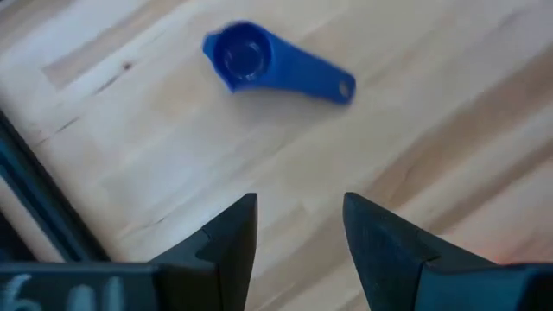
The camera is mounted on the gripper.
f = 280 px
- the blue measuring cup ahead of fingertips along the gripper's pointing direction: 15 cm.
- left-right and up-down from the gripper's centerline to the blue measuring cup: Left: 1 cm, up: 5 cm.
